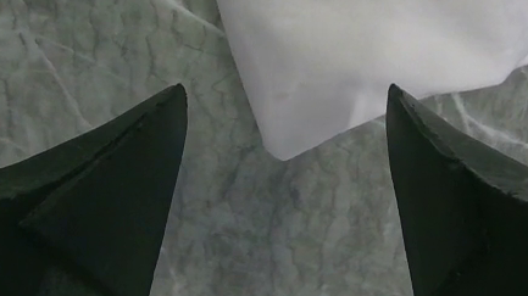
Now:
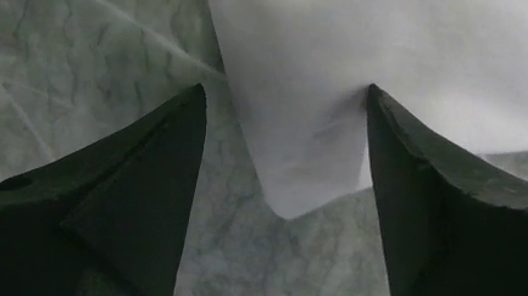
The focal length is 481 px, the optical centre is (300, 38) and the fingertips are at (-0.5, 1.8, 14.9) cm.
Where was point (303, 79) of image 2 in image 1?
[290, 29]
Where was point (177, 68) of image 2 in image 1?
[182, 25]
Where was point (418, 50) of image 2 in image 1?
out of view
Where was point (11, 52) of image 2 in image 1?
[43, 12]
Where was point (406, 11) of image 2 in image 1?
out of view
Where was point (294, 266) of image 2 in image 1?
[296, 220]
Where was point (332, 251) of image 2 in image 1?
[330, 205]
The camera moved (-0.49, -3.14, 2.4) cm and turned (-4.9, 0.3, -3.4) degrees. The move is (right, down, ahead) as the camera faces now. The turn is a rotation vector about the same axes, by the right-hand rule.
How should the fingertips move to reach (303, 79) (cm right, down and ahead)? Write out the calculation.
In image 1: (290, 29)
Lens distortion: small
Without the rotation = (290, 29) rotated by (4.9, -0.3, 3.4) degrees = (289, -13)
Shift in y = -13 - 79 = -92 px
Pixels from centre = -13 - 38 = -51 px
Depth = (focal length * move down - pixels from centre * move ahead) / shift = (481 * (-3.14) - (-51) * 2.4) / (-92) = (-1510.34 - (-122.4)) / (-92) = -1387.94 / (-92) = 15.1 cm
Right of the camera = (x - centre x) * depth / focal length = (303 - 300) * 15.1 / 481 = 0.1 cm
Down from the camera = (y - centre y) * depth / focal length = (79 - 38) * 15.1 / 481 = 1.3 cm
From the fingertips = (right, down, depth) - fingertips = (0.1, 1.3, 15.1) - (-0.5, 1.8, 14.9) = (0.6, -0.5, 0.2) cm
Would the fingertips close on that exact spot? maybe
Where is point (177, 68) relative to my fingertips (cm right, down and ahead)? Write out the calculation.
In image 1: (182, 25)
Lens distortion: small
Without the rotation = (182, 25) rotated by (4.9, -0.3, 3.4) degrees = (181, -24)
Shift in y = -24 - 68 = -92 px
Pixels from centre = -24 - 38 = -62 px
Depth = (focal length * move down - pixels from centre * move ahead) / shift = (481 * (-3.14) - (-62) * 2.4) / (-92) = (-1510.34 - (-148.8)) / (-92) = -1361.54 / (-92) = 14.8 cm
Right of the camera = (x - centre x) * depth / focal length = (177 - 300) * 14.8 / 481 = -3.8 cm
Down from the camera = (y - centre y) * depth / focal length = (68 - 38) * 14.8 / 481 = 0.9 cm
From the fingertips = (right, down, depth) - fingertips = (-3.8, 0.9, 14.8) - (-0.5, 1.8, 14.9) = (-3.3, -0.9, -0.1) cm
Would the fingertips close on that exact spot? maybe
